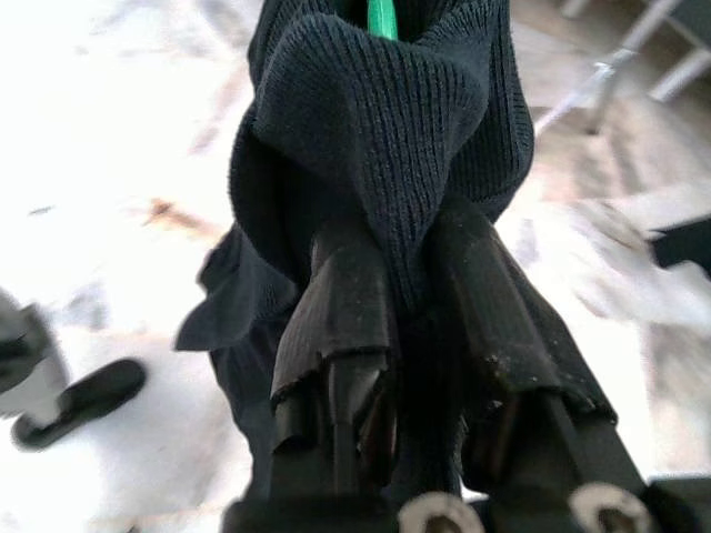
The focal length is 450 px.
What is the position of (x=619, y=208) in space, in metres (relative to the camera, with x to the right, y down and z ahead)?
(0.643, -0.129, 1.069)

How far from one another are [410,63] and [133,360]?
79.5 centimetres

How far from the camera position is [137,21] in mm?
1046

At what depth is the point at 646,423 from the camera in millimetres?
871

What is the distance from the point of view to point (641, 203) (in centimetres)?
108.7

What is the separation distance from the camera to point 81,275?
79.3 centimetres

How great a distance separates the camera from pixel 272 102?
76 millimetres

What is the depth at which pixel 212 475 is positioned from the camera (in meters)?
0.70

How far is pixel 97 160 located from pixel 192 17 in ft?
1.47

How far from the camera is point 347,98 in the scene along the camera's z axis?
0.07 m

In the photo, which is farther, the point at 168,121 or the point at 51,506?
the point at 168,121

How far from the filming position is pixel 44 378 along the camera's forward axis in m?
0.49

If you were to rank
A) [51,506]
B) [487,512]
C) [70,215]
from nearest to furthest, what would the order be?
1. [487,512]
2. [51,506]
3. [70,215]

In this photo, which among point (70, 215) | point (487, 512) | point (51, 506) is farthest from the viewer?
point (70, 215)

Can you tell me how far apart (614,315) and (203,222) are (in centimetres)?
88.4

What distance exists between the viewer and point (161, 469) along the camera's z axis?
0.69m

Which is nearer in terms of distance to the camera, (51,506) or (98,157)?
(51,506)

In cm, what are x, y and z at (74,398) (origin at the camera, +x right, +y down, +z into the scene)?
(-41.3, 20.3, 66.0)

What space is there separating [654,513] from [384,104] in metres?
0.07

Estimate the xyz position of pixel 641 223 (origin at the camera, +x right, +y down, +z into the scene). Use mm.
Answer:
(693, -90, 1061)

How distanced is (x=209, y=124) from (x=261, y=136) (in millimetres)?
973

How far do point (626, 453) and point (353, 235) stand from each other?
56 mm
